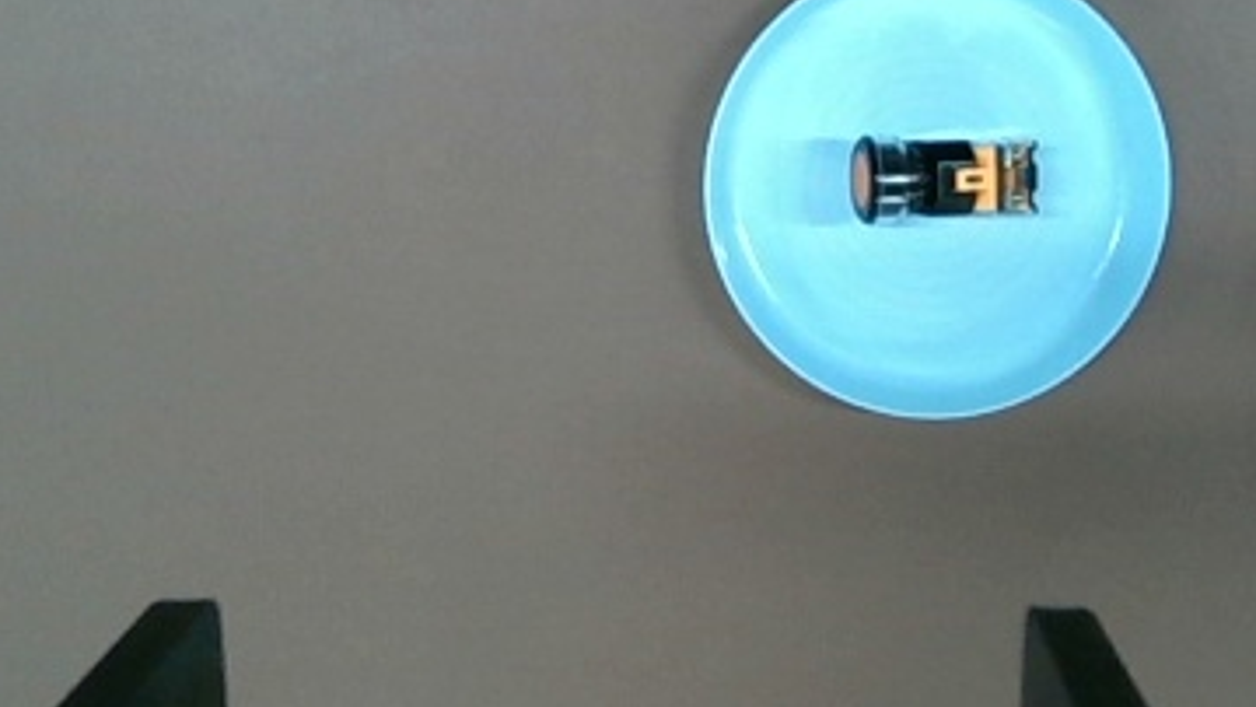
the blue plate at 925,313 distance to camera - 55.3 cm
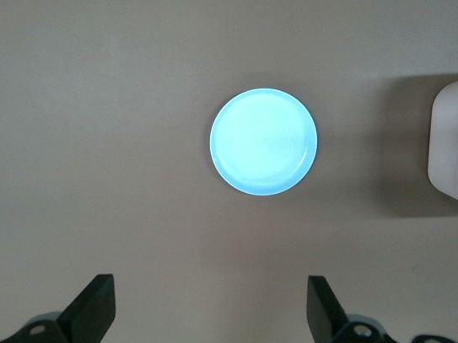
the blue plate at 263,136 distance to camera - 57.5 cm
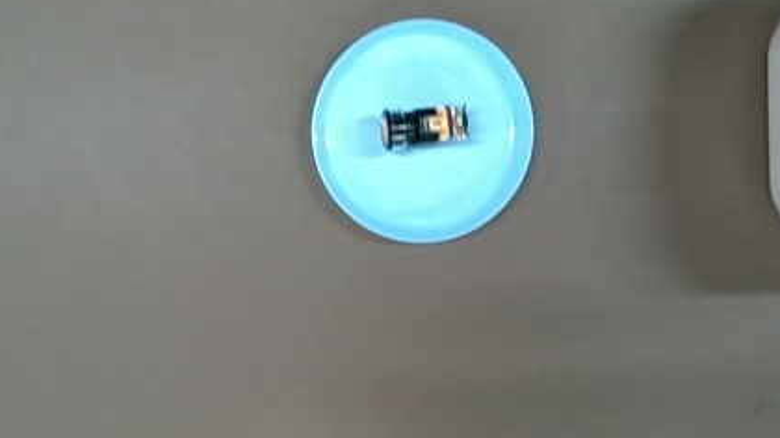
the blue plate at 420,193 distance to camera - 61.7 cm
